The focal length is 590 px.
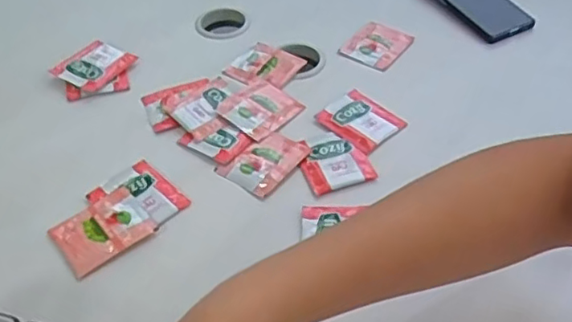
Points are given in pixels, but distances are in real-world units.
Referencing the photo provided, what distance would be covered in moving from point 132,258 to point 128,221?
38 millimetres

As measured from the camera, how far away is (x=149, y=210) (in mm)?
545

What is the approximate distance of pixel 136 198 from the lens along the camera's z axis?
1.823 ft

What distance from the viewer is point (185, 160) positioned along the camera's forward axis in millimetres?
596

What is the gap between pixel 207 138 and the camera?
0.607 meters

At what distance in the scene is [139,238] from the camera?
1.725 feet

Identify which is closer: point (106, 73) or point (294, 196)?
point (294, 196)

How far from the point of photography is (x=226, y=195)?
1.841 feet

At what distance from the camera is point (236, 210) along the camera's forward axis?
0.546m

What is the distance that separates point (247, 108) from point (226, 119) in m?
0.025

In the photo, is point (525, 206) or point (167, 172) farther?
point (167, 172)

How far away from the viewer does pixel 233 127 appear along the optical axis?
24.15 inches

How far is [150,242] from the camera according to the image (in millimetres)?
523

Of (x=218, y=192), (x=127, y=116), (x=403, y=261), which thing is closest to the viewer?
(x=403, y=261)

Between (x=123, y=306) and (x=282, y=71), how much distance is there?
0.328 meters

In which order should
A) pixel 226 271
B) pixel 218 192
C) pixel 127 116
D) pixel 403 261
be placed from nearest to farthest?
1. pixel 403 261
2. pixel 226 271
3. pixel 218 192
4. pixel 127 116

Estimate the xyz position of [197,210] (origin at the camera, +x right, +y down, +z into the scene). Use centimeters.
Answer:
(-7.9, 4.6, 54.6)

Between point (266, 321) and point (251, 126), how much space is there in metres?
0.336

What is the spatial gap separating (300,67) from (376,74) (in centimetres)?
8.9

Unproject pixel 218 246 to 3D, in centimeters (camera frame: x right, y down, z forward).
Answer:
(-5.8, 7.4, 51.6)

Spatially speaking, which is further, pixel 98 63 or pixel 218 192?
pixel 98 63

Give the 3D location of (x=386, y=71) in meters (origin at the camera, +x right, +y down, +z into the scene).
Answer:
(0.118, -0.104, 0.683)

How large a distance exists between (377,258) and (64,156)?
0.386 m
